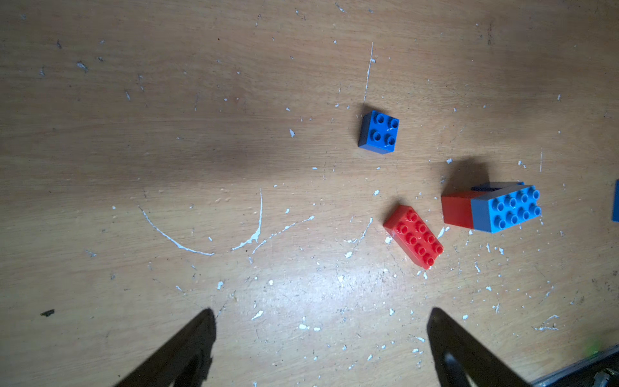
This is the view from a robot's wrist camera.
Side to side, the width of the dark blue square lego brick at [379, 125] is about 37 millimetres.
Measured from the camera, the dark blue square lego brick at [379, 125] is 217 millimetres away.
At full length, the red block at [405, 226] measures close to 67 millimetres.
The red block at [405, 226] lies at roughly 229 millimetres from the camera.
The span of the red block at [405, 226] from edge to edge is 36 millimetres.
